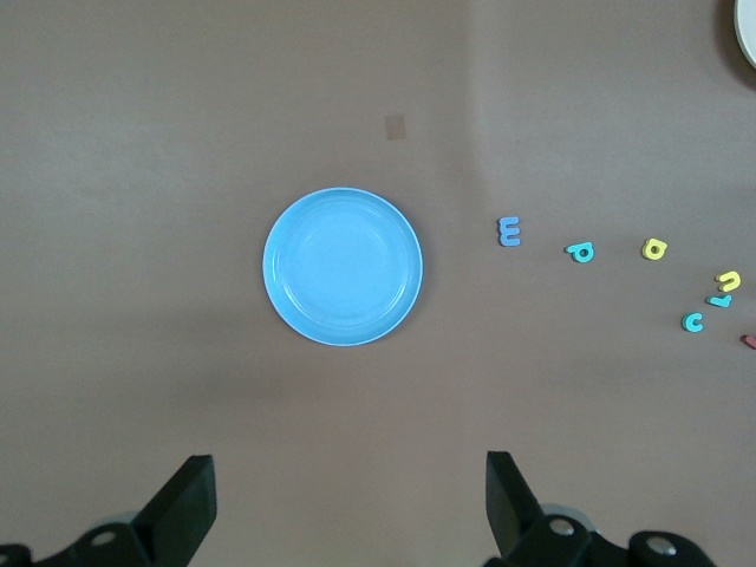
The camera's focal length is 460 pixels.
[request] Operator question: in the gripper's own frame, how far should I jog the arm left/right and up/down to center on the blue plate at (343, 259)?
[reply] In gripper coordinates, pointing the fingers straight at the blue plate at (343, 259) calls for a shift of 1.6 in left and 2.5 in up.
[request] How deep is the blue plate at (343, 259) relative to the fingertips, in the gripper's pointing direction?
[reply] Along where the gripper points, the separation between its tips and the blue plate at (343, 259) is 16.9 in.
